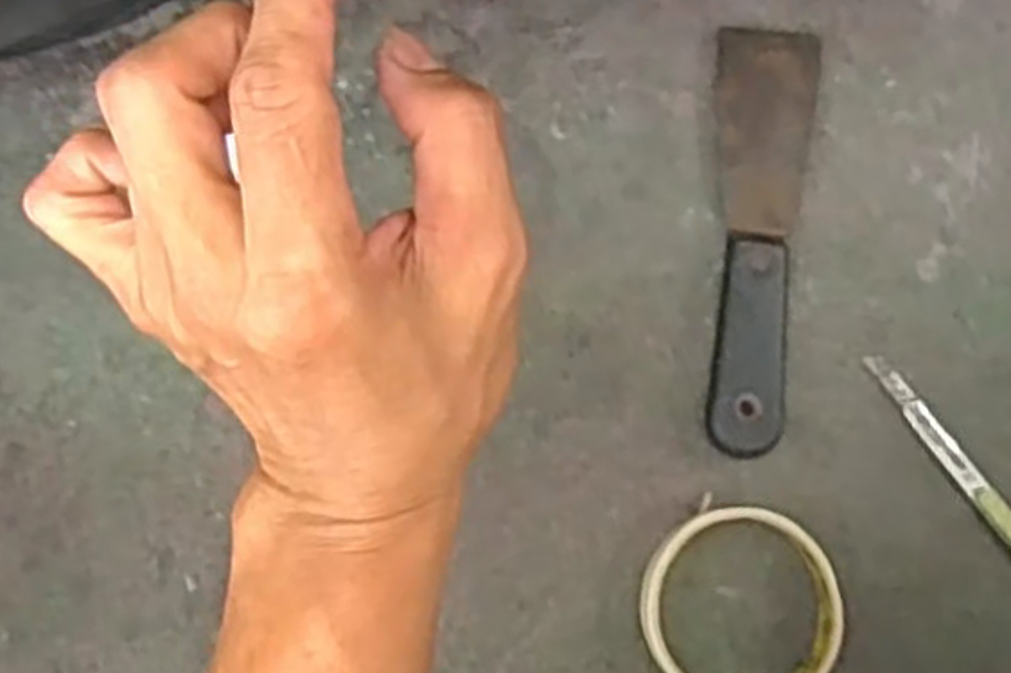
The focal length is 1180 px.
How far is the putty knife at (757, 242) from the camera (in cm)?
53.7
